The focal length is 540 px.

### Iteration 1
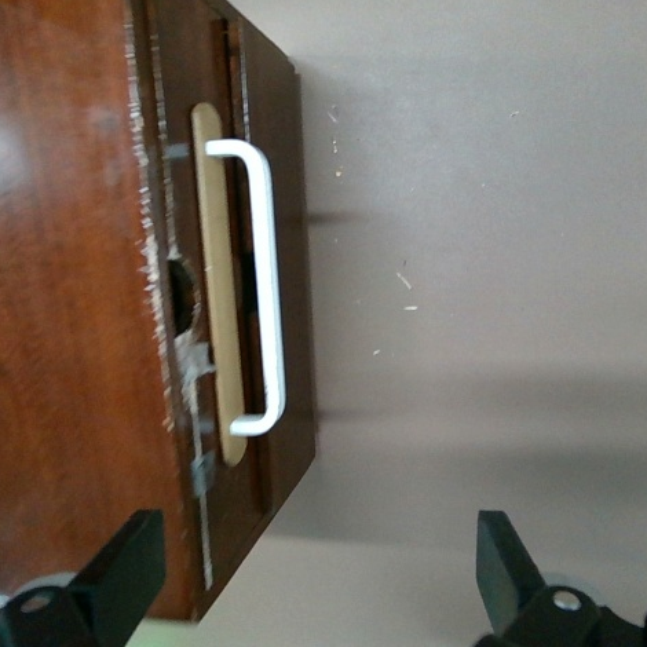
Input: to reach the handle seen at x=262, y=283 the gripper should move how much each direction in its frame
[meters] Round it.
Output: Left: 0.04 meters, up: 0.07 meters, forward: 0.14 meters
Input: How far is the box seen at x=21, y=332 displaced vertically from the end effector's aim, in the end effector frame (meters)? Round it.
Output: Up: 0.05 meters

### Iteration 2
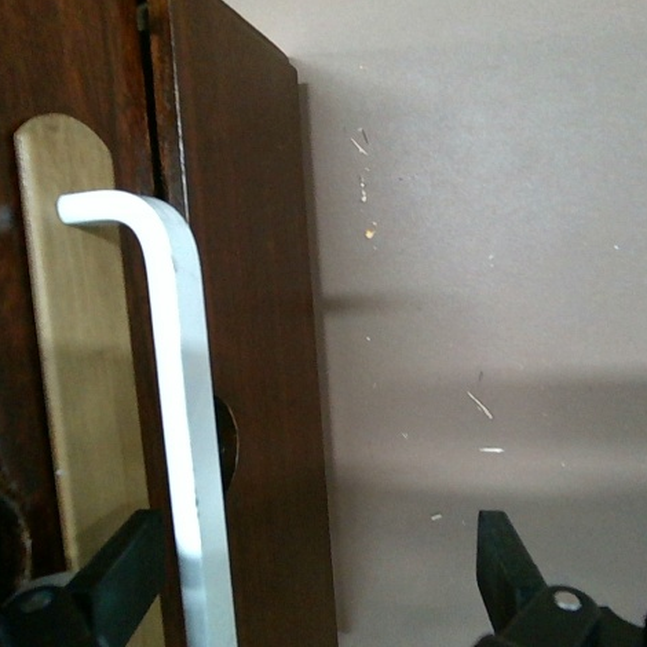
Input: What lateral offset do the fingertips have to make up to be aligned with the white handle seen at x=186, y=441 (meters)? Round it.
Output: Left: 0.03 meters

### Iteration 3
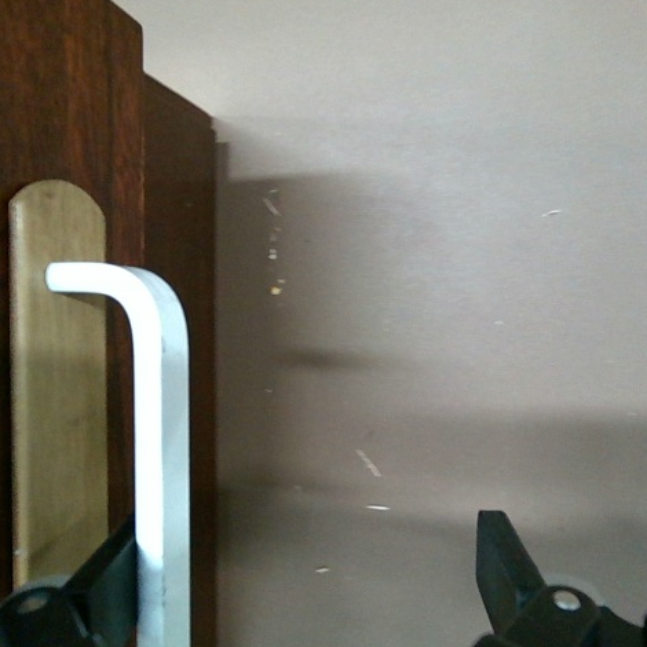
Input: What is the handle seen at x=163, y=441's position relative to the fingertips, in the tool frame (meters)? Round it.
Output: Left: 0.04 meters, up: 0.04 meters, back: 0.03 meters
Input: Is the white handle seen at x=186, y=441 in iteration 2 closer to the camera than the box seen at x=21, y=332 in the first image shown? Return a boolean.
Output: True
